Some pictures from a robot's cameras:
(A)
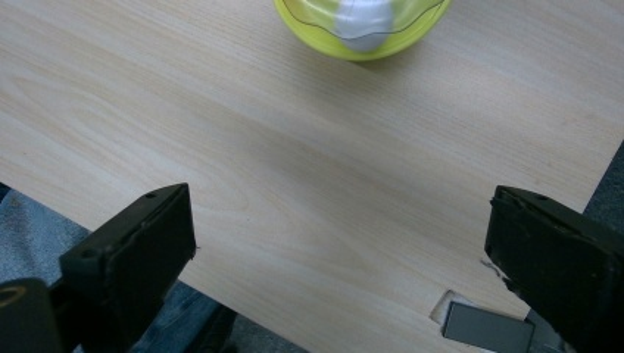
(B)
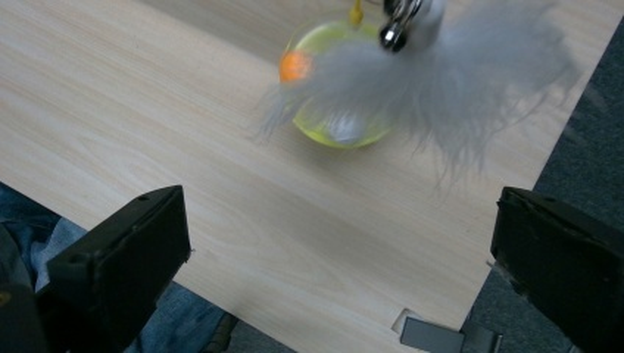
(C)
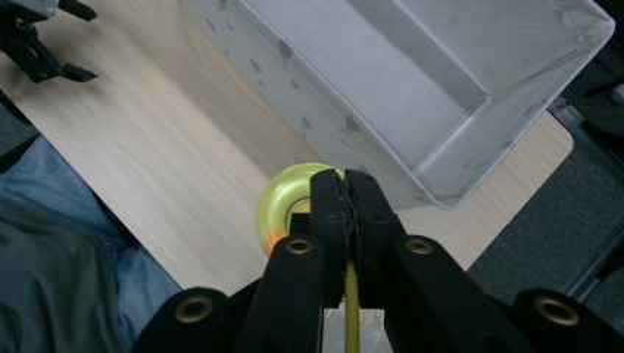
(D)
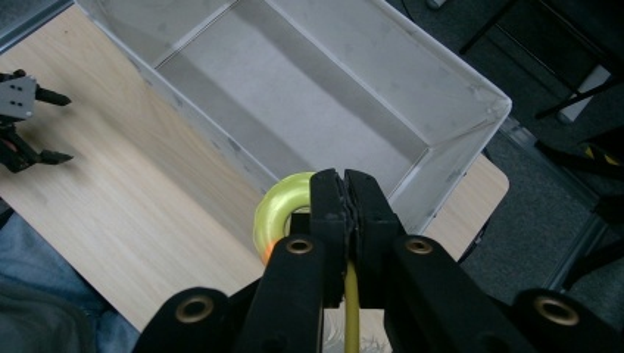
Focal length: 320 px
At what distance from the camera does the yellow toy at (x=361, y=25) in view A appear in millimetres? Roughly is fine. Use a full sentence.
Along the camera's viewing axis, the yellow toy at (x=361, y=25) in view A is 132 mm out.
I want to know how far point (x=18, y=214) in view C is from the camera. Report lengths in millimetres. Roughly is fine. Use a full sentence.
The estimated depth of point (x=18, y=214) in view C from the camera is 449 mm.
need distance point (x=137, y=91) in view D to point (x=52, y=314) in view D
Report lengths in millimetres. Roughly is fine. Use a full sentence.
Going straight from point (x=137, y=91) in view D to point (x=52, y=314) in view D covers 360 mm.
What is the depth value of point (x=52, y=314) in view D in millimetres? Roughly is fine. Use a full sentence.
The distance between the lens and point (x=52, y=314) in view D is 456 mm.
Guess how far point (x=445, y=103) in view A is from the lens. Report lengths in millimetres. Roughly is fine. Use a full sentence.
The photo places point (x=445, y=103) in view A at a depth of 176 mm.
